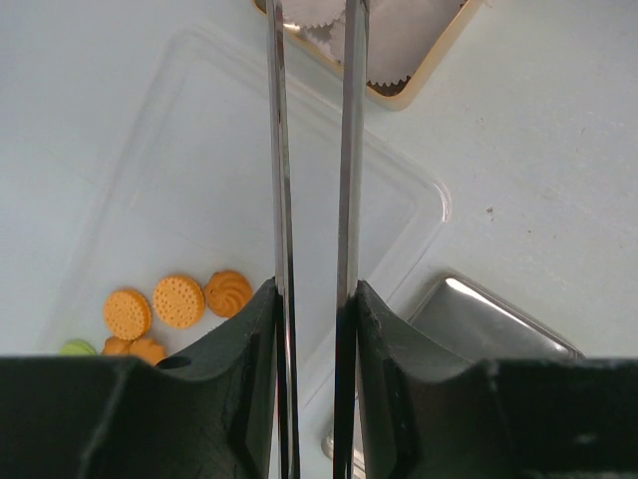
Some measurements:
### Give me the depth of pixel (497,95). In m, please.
approximately 0.256 m

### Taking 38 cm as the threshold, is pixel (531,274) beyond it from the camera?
nope

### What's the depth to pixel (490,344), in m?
approximately 0.289 m

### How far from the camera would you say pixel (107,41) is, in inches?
approximately 12.4 in

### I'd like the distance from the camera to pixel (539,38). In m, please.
approximately 0.244 m

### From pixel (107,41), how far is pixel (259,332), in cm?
approximately 33.0 cm

